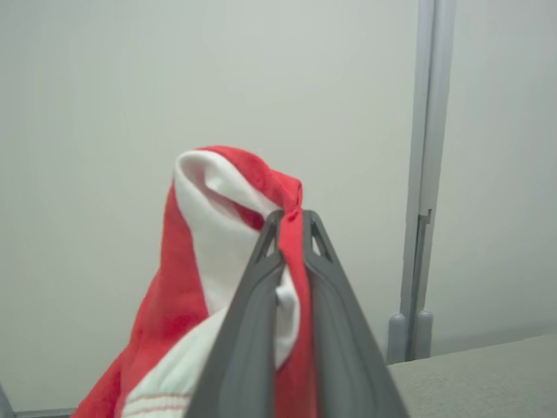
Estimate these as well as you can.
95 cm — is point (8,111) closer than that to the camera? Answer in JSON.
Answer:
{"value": true}
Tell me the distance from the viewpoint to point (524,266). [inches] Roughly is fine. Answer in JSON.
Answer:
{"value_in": 25}
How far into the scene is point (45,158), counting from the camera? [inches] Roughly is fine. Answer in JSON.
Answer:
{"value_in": 23}
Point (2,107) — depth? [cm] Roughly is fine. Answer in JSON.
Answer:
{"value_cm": 54}
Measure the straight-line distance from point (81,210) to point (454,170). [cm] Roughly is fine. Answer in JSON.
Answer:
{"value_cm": 78}
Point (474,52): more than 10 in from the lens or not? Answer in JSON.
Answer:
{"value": true}
